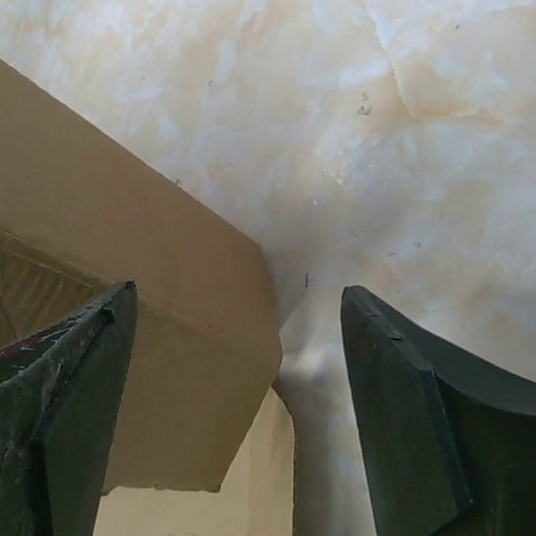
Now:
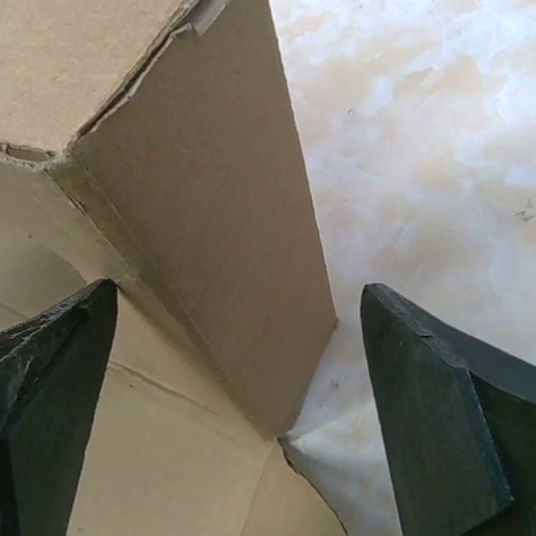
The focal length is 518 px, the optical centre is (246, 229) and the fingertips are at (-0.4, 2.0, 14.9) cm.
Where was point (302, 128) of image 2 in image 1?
[182, 117]
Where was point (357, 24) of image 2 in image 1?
[192, 1]
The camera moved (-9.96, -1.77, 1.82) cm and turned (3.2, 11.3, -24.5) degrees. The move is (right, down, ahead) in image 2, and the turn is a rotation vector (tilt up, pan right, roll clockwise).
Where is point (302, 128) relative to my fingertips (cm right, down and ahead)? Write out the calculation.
Same point in image 1: (182, 117)
Lens distortion: small
Corrected for the turn = (182, 117) rotated by (-3.2, -11.3, 24.5) degrees = (127, 104)
Parallax in x = 127 − 302 = -175 px
Pixels from centre = 127 − 246 = -119 px
Depth = (focal length × move right − pixels from centre × move ahead) / parallax = (518 × (-9.96) − (-119) × 1.82) / (-175) = (-5159.28 − (-216.58)) / (-175) = -4942.7 / (-175) = 28.2 cm
Right of the camera = (x − centre x) × depth / focal length = (302 − 246) × 28.2 / 518 = 3.0 cm
Down from the camera = (y − centre y) × depth / focal length = (128 − 229) × 28.2 / 518 = -5.5 cm
Offset = (right, down, depth) − fingertips = (3.0, -5.5, 28.2) − (-0.4, 2.0, 14.9) = (3.4, -7.5, 13.3) cm
Would closing now pinch that exact spot? no
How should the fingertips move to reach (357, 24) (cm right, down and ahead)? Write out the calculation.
Same point in image 1: (192, 1)
Lens distortion: small
Corrected for the turn = (192, 1) rotated by (-3.2, -11.3, 24.5) degrees = (186, 6)
Parallax in x = 186 − 357 = -171 px
Pixels from centre = 186 − 246 = -60 px
Depth = (focal length × move right − pixels from centre × move ahead) / parallax = (518 × (-9.96) − (-60) × 1.82) / (-171) = (-5159.28 − (-109.2)) / (-171) = -5050.08 / (-171) = 29.5 cm
Right of the camera = (x − centre x) × depth / focal length = (357 − 246) × 29.5 / 518 = 6.3 cm
Down from the camera = (y − centre y) × depth / focal length = (24 − 229) × 29.5 / 518 = -11.7 cm
Offset = (right, down, depth) − fingertips = (6.3, -11.7, 29.5) − (-0.4, 2.0, 14.9) = (6.7, -13.7, 14.6) cm
Would closing now pinch that exact spot? no
